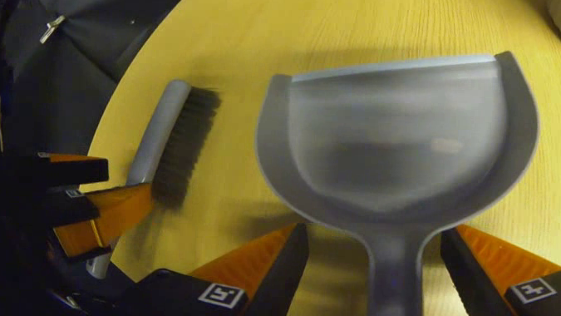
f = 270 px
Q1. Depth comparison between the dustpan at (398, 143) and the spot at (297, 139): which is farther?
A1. the spot at (297, 139)

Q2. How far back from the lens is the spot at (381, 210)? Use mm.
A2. 154 millimeters

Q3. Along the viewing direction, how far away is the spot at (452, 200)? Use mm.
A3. 136 millimeters

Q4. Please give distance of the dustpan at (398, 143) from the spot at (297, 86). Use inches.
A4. 4 inches

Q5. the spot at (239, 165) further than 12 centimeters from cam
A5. yes

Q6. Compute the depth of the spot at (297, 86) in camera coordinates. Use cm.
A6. 20 centimeters

